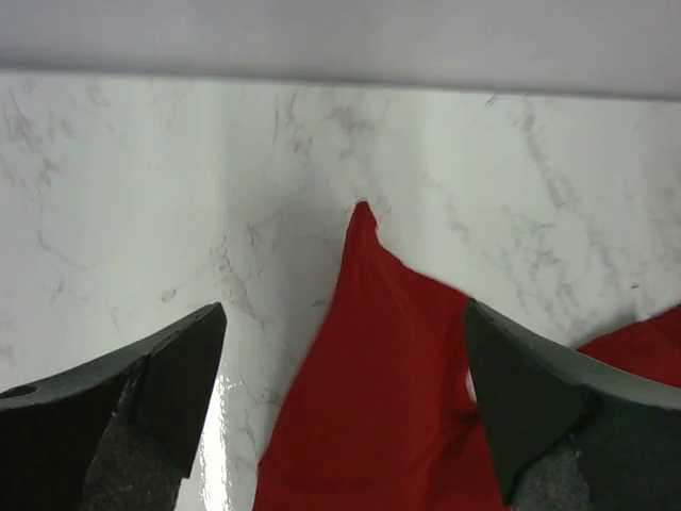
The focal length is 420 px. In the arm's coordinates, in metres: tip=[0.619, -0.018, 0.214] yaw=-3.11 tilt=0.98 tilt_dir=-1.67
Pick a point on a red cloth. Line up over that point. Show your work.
Red cloth: pixel (379, 430)
Where the gripper would land: (301, 300)
Error right in the image ≈ 0.061 m
Error up in the image ≈ -0.101 m
Image right, in the arm's axes = (cos(yaw), sin(yaw)) = (cos(-3.11), sin(-3.11)) = (-1.000, -0.032)
Image up, in the arm's axes = (-sin(yaw), cos(yaw)) = (0.032, -1.000)
Move = error right · image right + error up · image up = 0.061 · (-1.000, -0.032) + (-0.101) · (0.032, -1.000) = (-0.064, 0.099) m
Goal = tip + move = (0.619, -0.018) + (-0.064, 0.099) = (0.555, 0.081) m
Distance to move = √((-0.064)² + 0.099²) = 0.118 m
Already lined up (within 0.02 m)? 0.118 ≥ 0.02, so no
